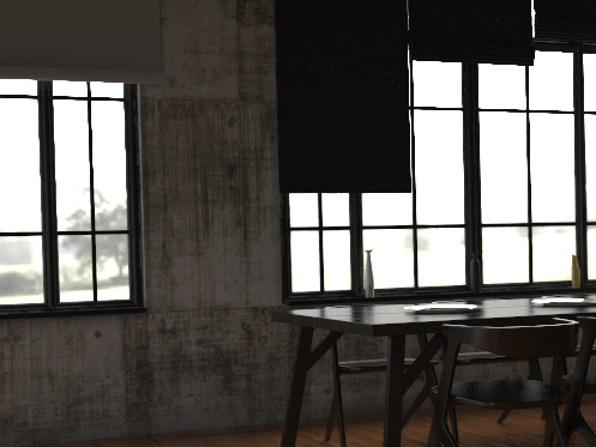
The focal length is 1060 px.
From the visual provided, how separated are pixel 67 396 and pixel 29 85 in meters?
2.37

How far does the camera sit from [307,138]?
886 cm

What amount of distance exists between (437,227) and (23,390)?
12.5 ft

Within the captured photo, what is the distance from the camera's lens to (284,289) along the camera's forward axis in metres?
8.79

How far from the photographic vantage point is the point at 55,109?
8.19 metres

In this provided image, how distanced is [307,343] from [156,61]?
259 centimetres

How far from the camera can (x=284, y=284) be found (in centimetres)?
880

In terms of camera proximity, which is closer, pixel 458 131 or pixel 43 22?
pixel 43 22

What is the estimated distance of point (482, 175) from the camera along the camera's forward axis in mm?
9575

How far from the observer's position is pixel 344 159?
354 inches

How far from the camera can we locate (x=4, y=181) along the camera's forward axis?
802 cm

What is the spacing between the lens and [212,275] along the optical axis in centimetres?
850

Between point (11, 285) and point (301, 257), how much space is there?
2373mm

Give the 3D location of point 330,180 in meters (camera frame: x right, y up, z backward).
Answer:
(0.27, 0.36, -8.93)

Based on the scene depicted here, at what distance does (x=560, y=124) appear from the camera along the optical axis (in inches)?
390

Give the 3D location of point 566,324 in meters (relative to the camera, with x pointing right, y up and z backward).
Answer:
(1.45, -0.55, -5.73)

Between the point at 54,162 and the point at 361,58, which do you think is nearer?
the point at 54,162

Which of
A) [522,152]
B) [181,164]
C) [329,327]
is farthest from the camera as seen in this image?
[522,152]

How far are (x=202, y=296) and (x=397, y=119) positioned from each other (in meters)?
2.31

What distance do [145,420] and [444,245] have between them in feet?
10.0

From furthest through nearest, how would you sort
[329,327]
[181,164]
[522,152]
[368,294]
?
[522,152], [368,294], [181,164], [329,327]

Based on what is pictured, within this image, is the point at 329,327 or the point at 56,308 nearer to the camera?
the point at 329,327

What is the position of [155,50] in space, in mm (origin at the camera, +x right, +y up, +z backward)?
(-1108, 1337, -8337)
